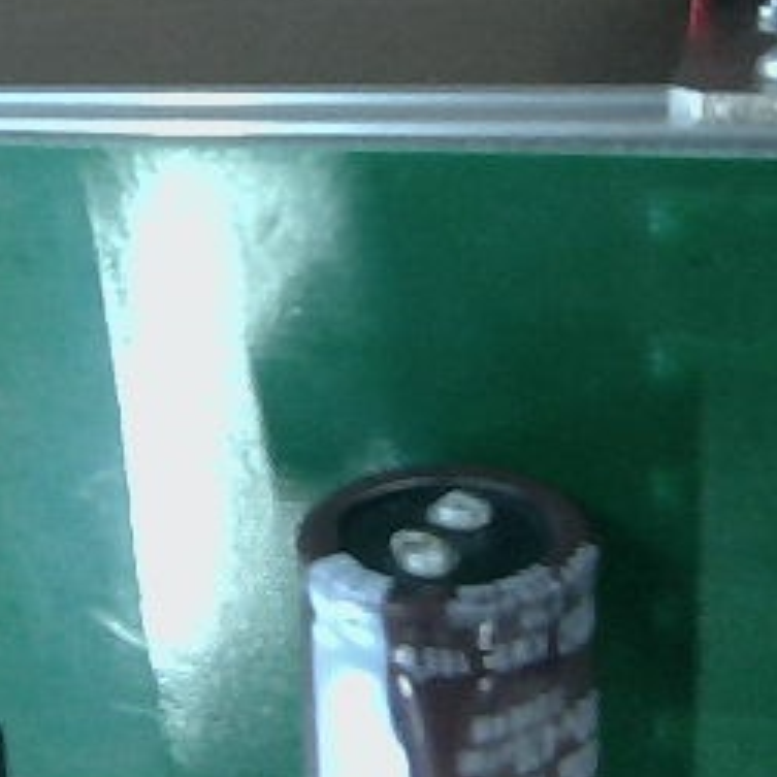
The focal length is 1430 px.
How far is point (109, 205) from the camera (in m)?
0.16
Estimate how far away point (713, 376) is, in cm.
14.5
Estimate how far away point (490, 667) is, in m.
0.14
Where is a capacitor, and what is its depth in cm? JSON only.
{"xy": [453, 704], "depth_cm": 13.7}
